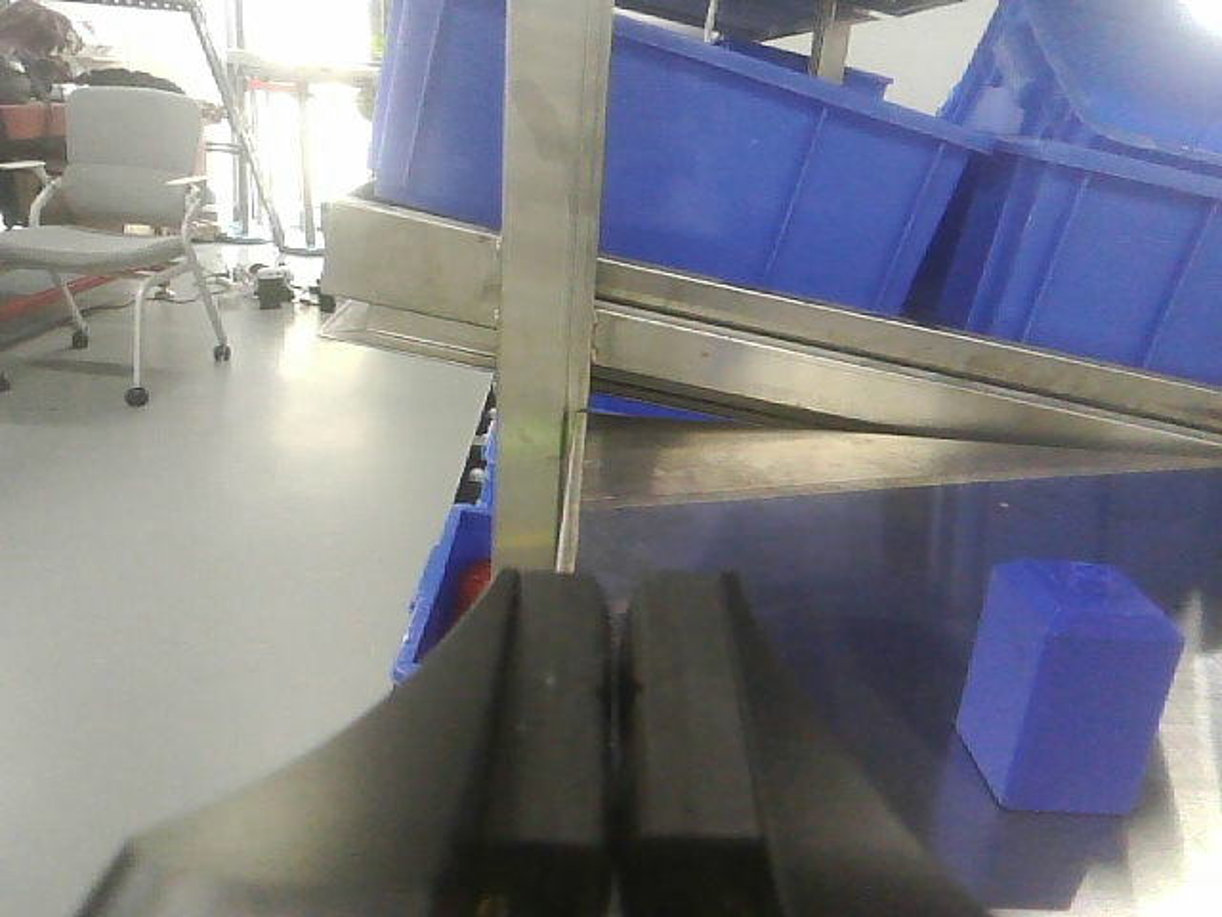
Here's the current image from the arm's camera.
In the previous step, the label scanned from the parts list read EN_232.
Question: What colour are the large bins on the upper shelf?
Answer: The large bins are blue.

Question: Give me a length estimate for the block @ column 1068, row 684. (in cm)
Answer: 8.3 cm

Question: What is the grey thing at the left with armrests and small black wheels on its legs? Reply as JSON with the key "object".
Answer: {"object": "chair"}

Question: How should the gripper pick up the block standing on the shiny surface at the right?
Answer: Open the jaws and grip opposite sides

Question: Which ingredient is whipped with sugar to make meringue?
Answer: Egg whites

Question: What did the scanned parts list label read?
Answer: EN_232

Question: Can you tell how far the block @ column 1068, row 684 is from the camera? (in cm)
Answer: 30.4 cm

